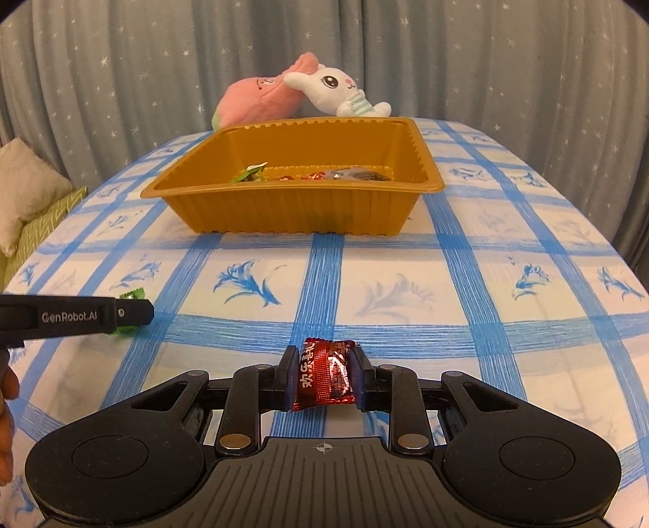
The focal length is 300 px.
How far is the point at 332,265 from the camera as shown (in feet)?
0.799

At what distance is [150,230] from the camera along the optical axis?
315 millimetres

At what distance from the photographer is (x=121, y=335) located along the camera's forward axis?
19.5 centimetres

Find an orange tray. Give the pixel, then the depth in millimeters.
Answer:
(292, 211), 256 millimeters

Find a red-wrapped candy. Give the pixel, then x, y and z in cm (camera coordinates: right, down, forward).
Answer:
(325, 376), at (0.1, 4.1, 12.8)

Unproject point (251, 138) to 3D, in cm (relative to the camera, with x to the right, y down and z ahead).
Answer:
(-10.1, -19.9, 38.5)

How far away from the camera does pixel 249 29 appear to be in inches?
22.57

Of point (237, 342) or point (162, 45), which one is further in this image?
point (162, 45)

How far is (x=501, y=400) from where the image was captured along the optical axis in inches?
2.66

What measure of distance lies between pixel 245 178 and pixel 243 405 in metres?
0.300

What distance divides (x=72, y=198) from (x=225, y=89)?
24.24 inches

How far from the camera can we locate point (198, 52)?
59.3cm

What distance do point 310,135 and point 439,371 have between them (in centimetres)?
33.5

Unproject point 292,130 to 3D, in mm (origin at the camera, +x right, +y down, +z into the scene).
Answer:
(-42, -202, 373)

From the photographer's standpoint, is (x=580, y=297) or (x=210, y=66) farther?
(x=210, y=66)

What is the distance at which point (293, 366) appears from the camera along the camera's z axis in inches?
4.18

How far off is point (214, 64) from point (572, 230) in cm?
86.7

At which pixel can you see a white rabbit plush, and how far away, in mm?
(336,91), 443 mm

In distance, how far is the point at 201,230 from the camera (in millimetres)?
293

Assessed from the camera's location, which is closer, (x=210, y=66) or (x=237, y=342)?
(x=237, y=342)
